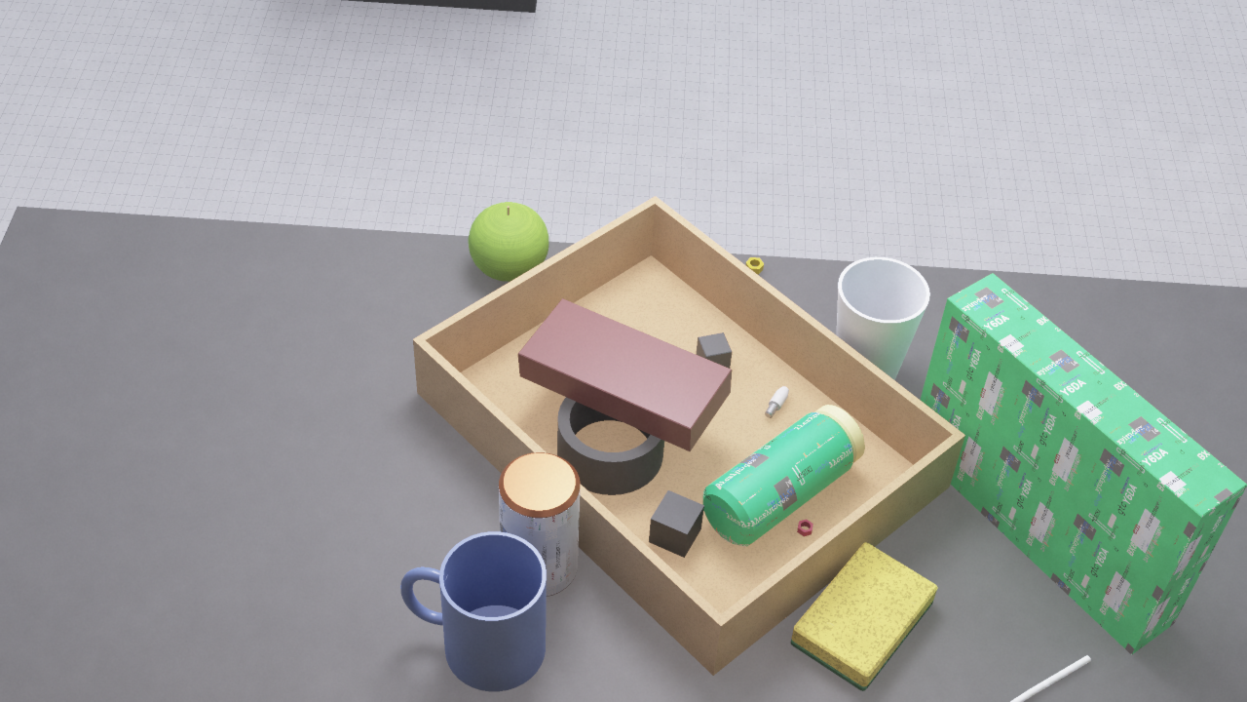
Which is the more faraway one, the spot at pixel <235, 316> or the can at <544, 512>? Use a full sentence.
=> For the spot at pixel <235, 316> versus the can at <544, 512>, the deeper object is the spot at pixel <235, 316>.
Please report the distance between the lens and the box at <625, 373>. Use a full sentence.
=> The camera sees the box at <625, 373> at a depth of 145 cm.
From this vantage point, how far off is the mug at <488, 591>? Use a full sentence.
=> The mug at <488, 591> has a depth from the camera of 136 cm.
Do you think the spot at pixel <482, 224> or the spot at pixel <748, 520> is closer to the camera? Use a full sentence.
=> Looking at the spot at pixel <482, 224> and the spot at pixel <748, 520>, the camera sits closer to the spot at pixel <748, 520>.
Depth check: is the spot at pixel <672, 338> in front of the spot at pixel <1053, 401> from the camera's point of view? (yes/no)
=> no
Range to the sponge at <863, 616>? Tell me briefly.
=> The sponge at <863, 616> sits 136 cm from the camera.
